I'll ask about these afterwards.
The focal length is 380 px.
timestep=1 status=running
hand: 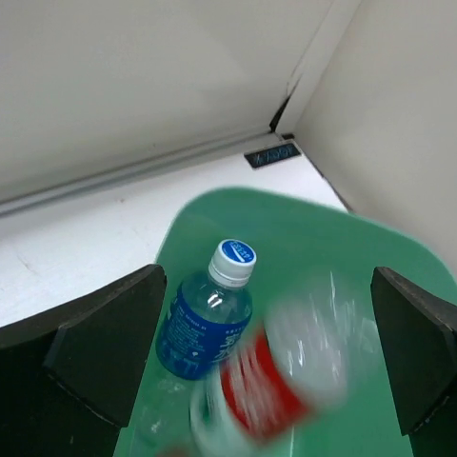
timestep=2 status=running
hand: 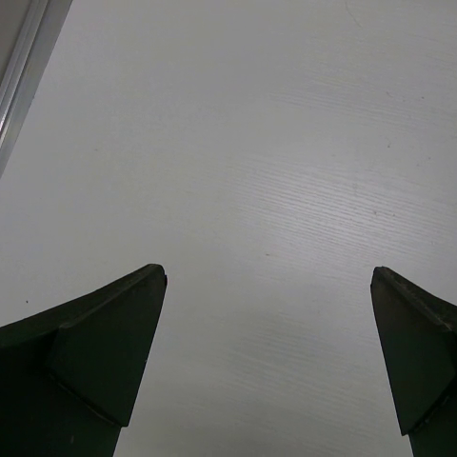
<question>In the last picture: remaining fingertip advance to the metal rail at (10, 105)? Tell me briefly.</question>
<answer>Approx. 0.292m.</answer>
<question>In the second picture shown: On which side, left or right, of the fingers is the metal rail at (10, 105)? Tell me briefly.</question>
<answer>For the metal rail at (10, 105), it's left.</answer>
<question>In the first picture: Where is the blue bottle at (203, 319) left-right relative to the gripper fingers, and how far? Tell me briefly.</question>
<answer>About 0.046m to the left.</answer>
